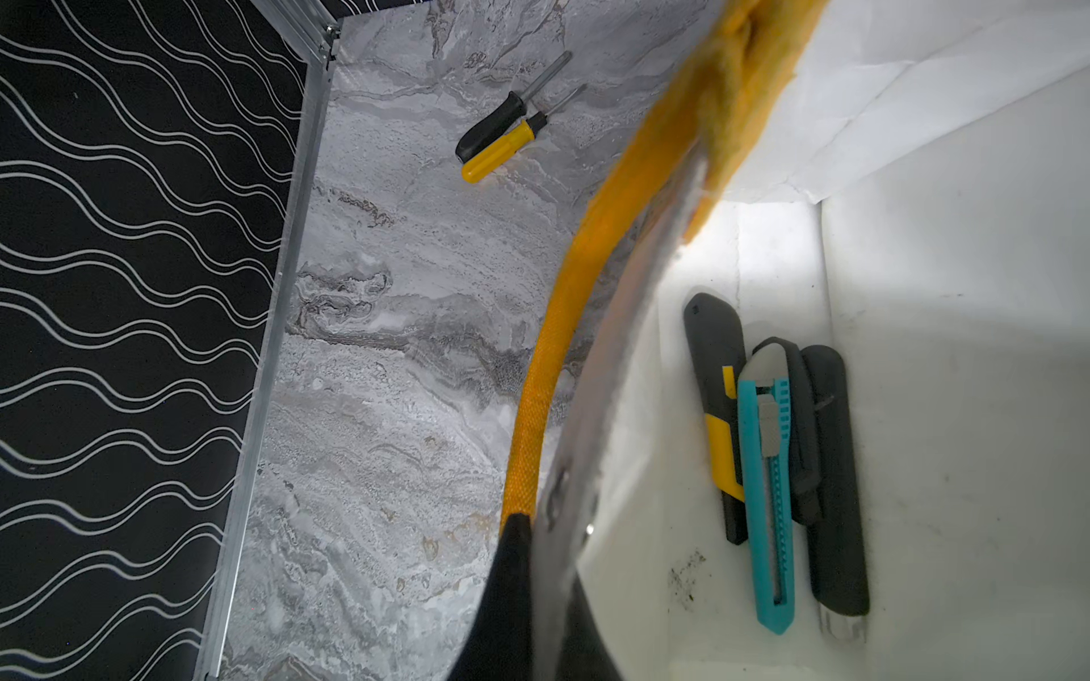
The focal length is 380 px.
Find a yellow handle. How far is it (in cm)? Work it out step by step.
Position in the image: (501, 150)
Edges: (464, 178), (530, 128)
Span in pixels = √((530 − 464)² + (178 − 128)²) = 83 px
True span ≈ 7.4 cm
Depth = focal length × true span ÷ span in pixels = 380 × 7.4 ÷ 83 = 33.9 cm
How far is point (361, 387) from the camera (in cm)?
34.3
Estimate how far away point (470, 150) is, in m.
0.35
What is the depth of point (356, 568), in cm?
30.6
